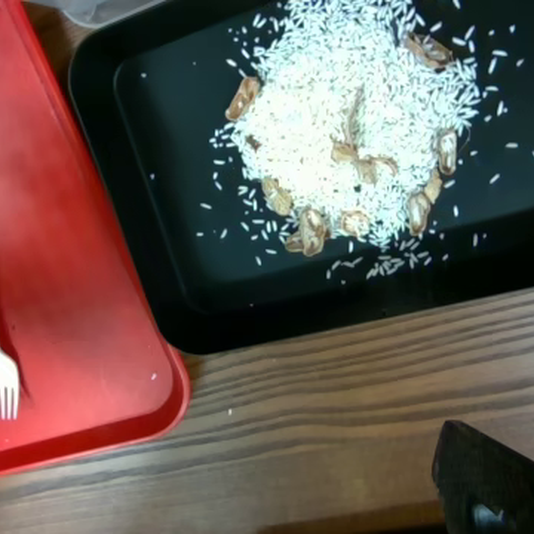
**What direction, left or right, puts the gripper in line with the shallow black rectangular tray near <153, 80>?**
Pretty sure it's left.

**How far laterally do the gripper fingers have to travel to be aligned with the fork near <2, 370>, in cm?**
15.2 cm to the left.

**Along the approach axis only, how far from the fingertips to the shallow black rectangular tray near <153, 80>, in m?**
Estimated 0.226 m.

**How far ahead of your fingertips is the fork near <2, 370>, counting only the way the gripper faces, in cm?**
About 22.2 cm.

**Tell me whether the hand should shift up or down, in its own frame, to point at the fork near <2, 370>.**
Move down.

